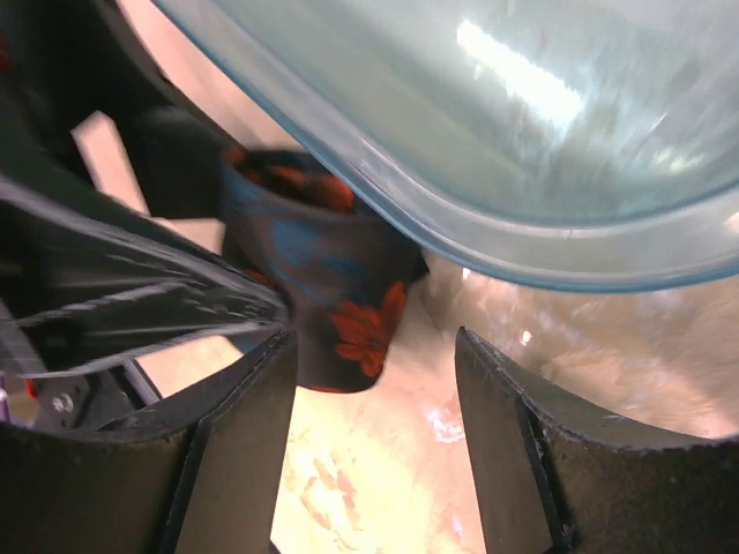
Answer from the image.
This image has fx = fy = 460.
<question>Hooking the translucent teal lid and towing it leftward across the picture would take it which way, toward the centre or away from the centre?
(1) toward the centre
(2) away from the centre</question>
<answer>1</answer>
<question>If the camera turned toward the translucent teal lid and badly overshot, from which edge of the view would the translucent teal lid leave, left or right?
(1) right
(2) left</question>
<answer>2</answer>
